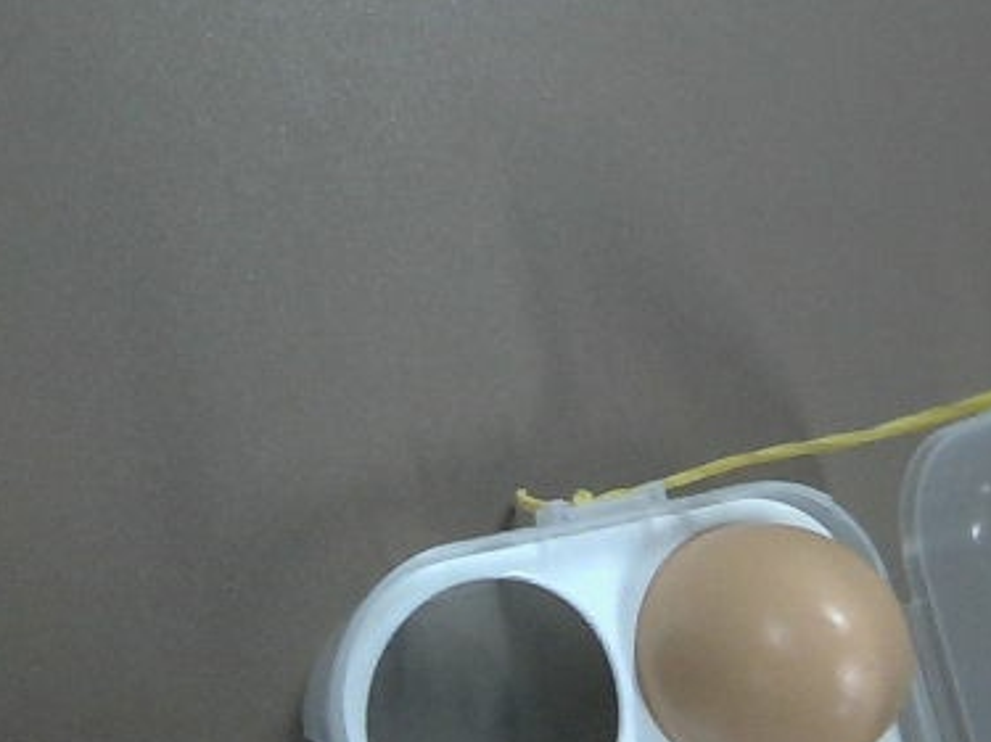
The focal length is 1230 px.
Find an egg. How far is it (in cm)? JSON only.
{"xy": [775, 656], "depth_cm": 18.8}
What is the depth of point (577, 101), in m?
0.270
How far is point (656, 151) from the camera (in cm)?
27.5
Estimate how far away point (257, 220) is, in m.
0.232
